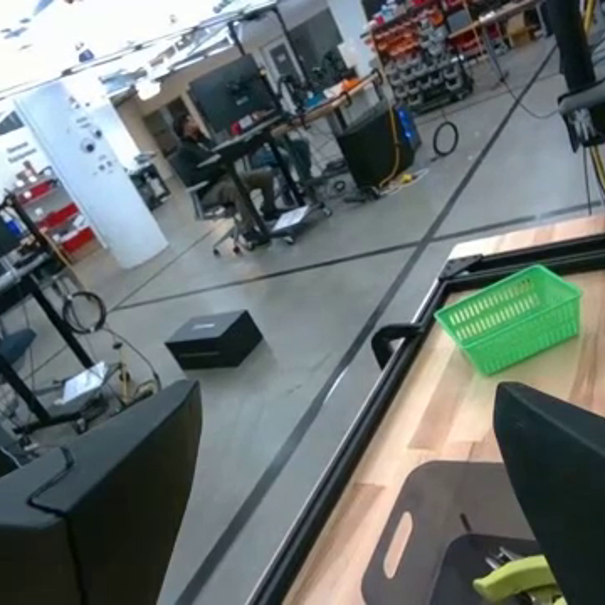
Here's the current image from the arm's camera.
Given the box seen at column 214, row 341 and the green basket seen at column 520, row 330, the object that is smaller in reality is the green basket.
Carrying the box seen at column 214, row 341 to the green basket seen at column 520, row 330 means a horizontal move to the right in the frame.
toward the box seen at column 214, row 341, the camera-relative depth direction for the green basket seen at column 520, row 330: farther
